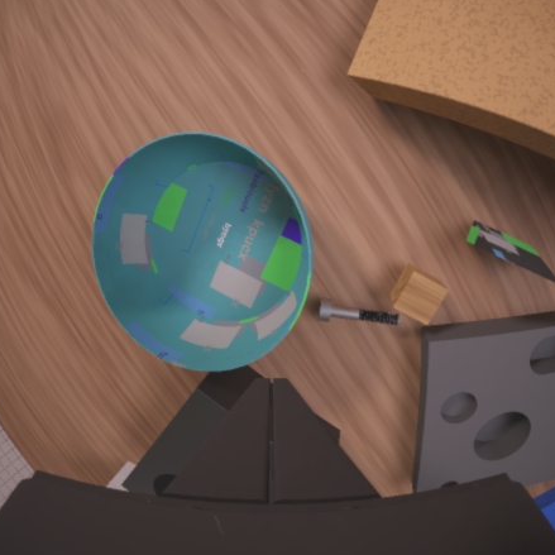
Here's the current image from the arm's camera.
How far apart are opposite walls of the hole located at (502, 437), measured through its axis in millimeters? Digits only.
45

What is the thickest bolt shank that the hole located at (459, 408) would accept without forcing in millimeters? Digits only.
25

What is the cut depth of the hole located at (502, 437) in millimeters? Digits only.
24

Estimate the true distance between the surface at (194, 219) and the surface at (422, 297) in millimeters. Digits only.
151

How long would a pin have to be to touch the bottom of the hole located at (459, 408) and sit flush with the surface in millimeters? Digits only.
9

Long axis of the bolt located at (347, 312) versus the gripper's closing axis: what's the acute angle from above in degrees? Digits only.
5

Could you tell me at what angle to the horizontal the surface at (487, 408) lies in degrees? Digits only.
0

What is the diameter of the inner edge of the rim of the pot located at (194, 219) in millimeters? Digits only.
128

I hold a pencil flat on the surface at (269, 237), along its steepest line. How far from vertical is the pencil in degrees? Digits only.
90

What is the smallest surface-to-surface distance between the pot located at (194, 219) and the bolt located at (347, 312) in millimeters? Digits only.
16

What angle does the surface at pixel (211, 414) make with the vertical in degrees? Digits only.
90

